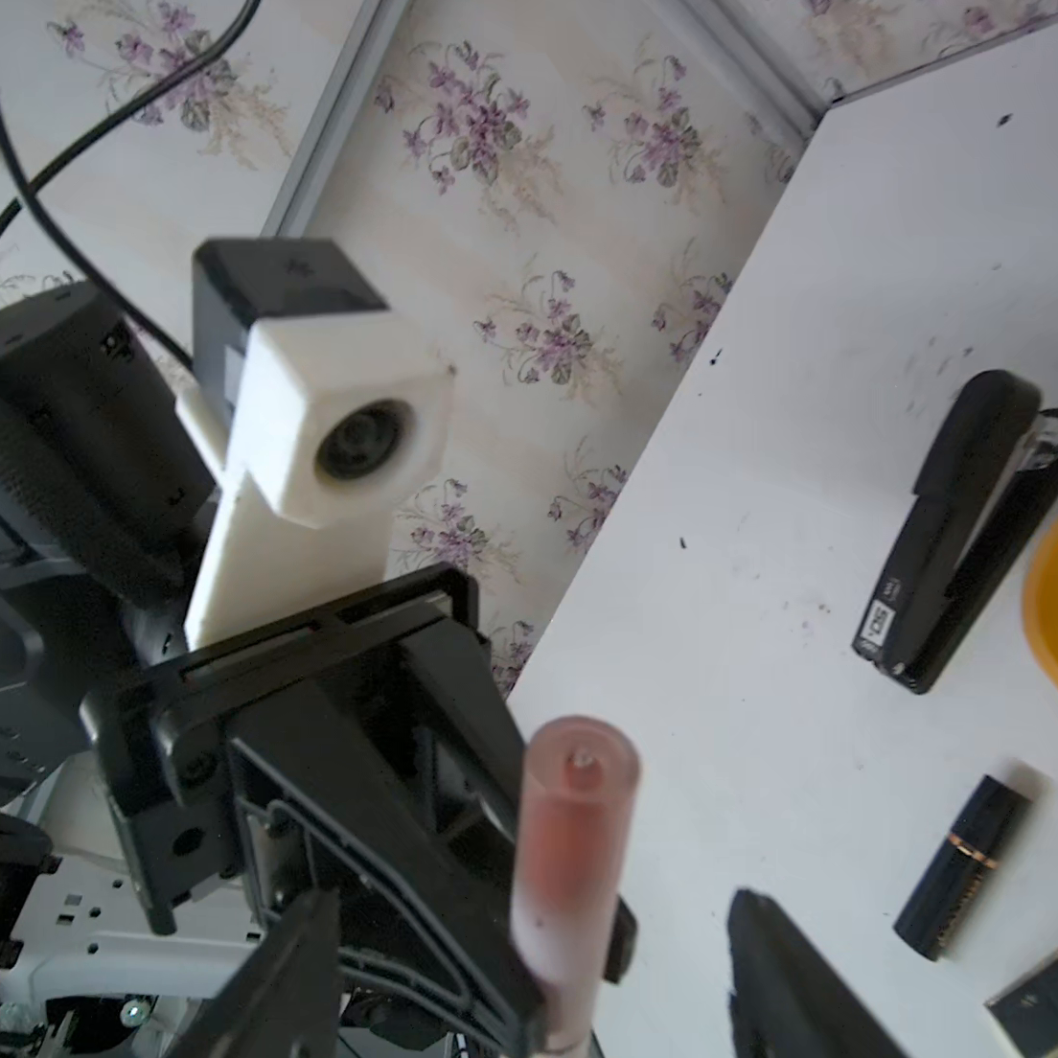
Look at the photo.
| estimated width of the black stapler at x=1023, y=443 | 5.8cm |
